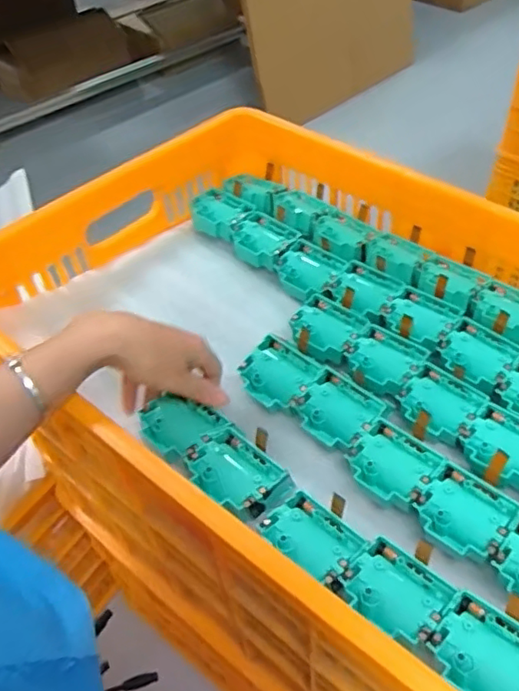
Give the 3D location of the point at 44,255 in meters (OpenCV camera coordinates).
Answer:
(-0.233, -0.099, 0.684)

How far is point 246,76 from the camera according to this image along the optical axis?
2727mm

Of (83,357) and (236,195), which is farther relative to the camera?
(236,195)

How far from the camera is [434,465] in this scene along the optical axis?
513mm

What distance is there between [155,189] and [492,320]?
0.44m

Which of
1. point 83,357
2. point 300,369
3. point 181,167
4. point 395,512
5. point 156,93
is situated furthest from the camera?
point 156,93

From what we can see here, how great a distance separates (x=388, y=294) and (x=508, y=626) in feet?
1.22

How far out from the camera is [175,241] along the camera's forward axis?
0.77m

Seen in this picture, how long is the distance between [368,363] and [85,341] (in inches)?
11.07

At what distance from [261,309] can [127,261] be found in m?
0.18

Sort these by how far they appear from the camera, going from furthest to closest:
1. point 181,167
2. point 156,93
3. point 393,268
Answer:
1. point 156,93
2. point 181,167
3. point 393,268

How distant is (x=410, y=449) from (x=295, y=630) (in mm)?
178

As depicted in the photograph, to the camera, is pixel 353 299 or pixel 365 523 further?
pixel 353 299

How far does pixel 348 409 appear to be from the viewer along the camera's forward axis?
56.4 centimetres

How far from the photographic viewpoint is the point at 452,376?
58.3 cm

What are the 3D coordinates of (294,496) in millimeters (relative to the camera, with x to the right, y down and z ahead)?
(30, 127, 504)

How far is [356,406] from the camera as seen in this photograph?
56.5 cm

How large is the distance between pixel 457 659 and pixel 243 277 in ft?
1.58

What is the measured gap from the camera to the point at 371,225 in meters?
0.74

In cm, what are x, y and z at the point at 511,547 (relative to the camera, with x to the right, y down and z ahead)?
(19.8, 15.9, 45.4)

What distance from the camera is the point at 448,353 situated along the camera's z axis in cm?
60.6

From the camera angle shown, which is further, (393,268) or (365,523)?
(393,268)

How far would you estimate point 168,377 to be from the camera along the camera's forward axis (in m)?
0.52
